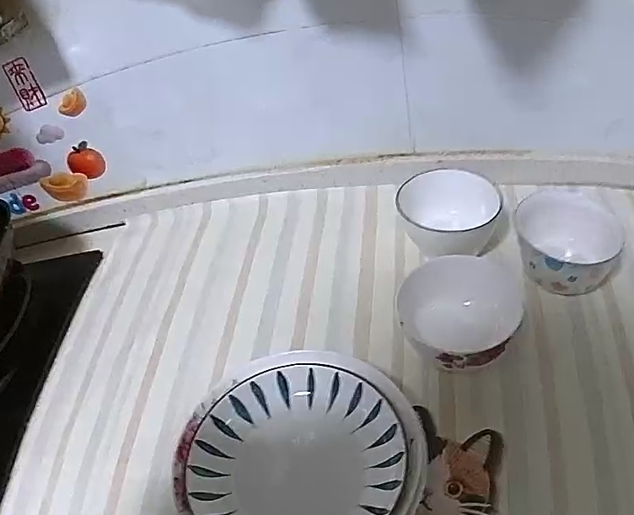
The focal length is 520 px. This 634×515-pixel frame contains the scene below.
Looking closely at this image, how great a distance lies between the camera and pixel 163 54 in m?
0.571

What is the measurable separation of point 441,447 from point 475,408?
0.159ft

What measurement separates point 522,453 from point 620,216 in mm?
354

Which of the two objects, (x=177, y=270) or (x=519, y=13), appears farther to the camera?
(x=177, y=270)

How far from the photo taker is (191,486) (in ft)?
1.238

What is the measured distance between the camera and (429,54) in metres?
0.545

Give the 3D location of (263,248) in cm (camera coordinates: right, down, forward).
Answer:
(-6.4, -1.2, 63.0)

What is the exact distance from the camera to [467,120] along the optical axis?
59.9 centimetres

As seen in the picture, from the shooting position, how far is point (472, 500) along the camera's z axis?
366 millimetres

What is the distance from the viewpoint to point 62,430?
496 millimetres

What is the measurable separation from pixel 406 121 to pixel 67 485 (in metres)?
0.554

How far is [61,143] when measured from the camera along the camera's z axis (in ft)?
2.192

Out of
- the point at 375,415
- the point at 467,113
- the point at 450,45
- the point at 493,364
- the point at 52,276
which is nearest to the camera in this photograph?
the point at 375,415

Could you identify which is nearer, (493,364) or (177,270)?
(493,364)

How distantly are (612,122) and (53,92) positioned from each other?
702 millimetres

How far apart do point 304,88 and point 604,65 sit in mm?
349

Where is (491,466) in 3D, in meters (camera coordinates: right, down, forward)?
(0.145, 0.166, 0.383)

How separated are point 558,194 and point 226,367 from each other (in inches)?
15.79

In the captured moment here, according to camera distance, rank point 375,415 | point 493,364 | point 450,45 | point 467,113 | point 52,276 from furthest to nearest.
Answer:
1. point 52,276
2. point 467,113
3. point 450,45
4. point 493,364
5. point 375,415

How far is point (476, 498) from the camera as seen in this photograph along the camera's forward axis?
36.6cm

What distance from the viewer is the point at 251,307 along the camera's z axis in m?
0.566

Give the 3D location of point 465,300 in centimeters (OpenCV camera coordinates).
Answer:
(14.9, 4.0, 50.9)

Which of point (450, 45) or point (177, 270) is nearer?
point (450, 45)
